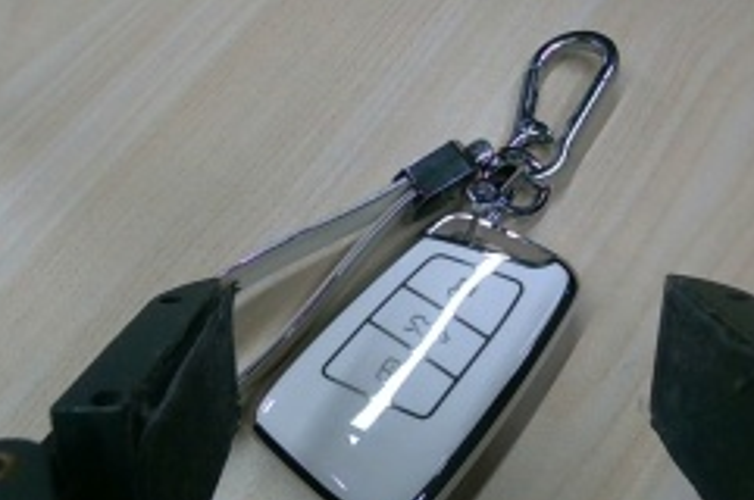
> Find the true width of the silver key fob at (386, 404). (in mm) Just the number.
37
> Depth check: which is nearer the camera, the silver key fob at (386, 404) or the carabiner clip at (586, 42)?
silver key fob
> Give an estimate of the overall length of the silver key fob at (386, 404). (in mm) Just the number.
65
